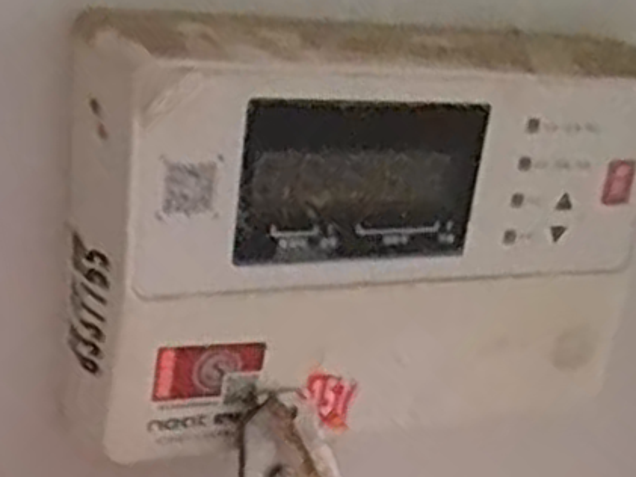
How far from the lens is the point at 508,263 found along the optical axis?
328mm

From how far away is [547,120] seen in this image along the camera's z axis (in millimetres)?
314

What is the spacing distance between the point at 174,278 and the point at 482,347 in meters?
0.11

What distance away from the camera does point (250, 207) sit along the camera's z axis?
284 millimetres

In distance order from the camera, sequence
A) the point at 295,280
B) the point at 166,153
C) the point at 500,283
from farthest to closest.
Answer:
the point at 500,283, the point at 295,280, the point at 166,153

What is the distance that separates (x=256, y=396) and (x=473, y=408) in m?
0.08

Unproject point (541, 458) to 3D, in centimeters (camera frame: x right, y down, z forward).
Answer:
(13.5, 13.3, 62.3)

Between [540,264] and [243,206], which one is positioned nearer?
[243,206]

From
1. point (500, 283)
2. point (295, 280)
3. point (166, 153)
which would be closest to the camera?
point (166, 153)

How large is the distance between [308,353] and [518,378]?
79 mm

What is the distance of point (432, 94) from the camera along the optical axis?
294 millimetres

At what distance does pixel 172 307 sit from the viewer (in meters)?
0.28

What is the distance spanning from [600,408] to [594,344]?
26.1 centimetres

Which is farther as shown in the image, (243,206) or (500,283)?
(500,283)

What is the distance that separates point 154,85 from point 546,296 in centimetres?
15.2

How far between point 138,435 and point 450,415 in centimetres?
10.7

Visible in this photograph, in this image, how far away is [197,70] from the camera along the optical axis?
0.26 metres

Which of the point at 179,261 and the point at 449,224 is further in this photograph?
the point at 449,224

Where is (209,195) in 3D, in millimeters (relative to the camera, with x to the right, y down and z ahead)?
(-29, -11, 276)

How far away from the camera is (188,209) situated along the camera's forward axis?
0.902 feet

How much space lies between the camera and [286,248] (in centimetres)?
29.2

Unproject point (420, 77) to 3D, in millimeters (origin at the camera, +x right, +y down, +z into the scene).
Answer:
(29, -45, 292)

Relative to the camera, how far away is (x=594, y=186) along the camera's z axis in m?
0.33
